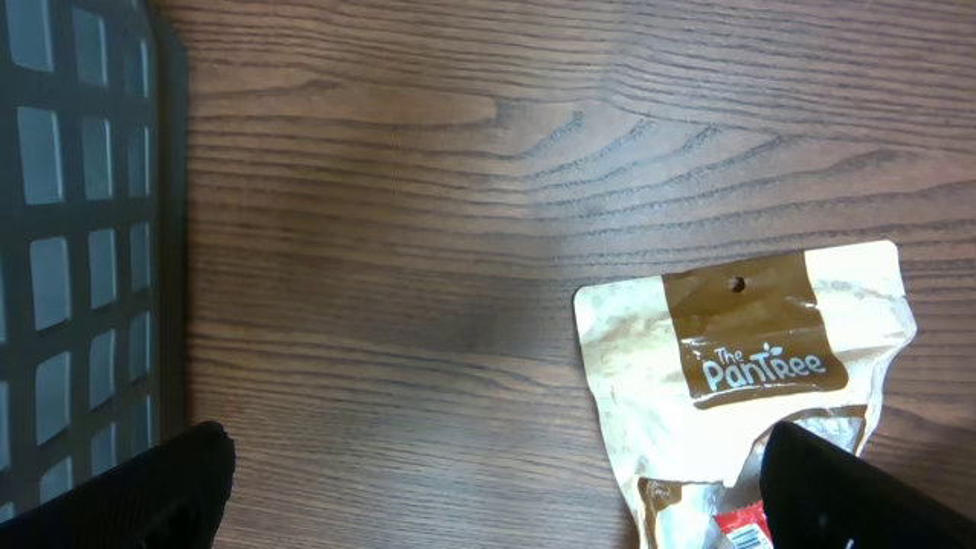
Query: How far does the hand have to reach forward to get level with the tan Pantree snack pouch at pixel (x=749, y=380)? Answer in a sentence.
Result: Counting only the direction the gripper points, the tan Pantree snack pouch at pixel (x=749, y=380) is ahead of the jaw tips by 0.133 metres.
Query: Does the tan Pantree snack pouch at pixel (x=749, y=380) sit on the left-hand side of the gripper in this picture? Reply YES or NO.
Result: NO.
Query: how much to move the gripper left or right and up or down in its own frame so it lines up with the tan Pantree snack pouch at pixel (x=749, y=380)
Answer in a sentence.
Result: Aligning the claw with the tan Pantree snack pouch at pixel (x=749, y=380) in the gripper frame takes 0.133 metres right and 0.087 metres down.
